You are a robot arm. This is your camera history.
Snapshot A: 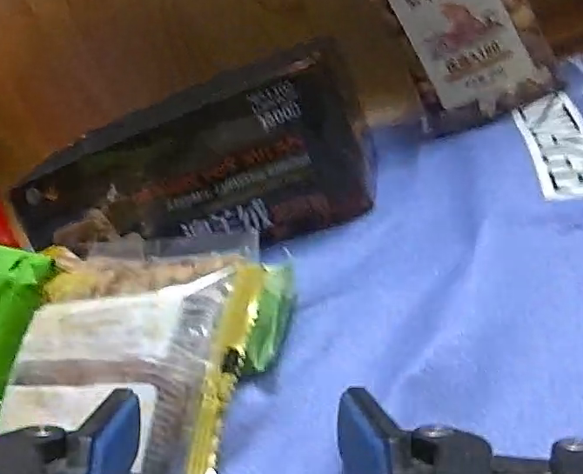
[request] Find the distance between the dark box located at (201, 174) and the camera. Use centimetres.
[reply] 34.1
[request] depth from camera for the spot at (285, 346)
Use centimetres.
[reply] 24.1
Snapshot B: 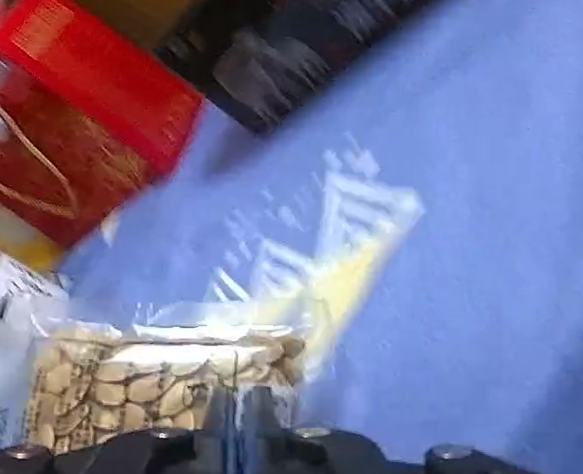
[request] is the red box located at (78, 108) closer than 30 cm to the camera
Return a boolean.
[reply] false
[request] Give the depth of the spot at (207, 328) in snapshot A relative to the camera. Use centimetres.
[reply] 20.5
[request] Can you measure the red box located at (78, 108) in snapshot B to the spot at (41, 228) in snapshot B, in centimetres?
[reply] 19.2
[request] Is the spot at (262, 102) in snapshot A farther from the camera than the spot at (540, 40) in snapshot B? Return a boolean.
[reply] true
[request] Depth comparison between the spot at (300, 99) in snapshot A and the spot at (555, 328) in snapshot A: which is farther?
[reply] spot at (300, 99) in snapshot A
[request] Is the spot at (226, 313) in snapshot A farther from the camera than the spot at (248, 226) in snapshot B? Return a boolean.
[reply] false
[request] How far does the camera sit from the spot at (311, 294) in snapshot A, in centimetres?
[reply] 27.1
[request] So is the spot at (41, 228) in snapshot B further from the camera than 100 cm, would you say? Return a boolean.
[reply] false
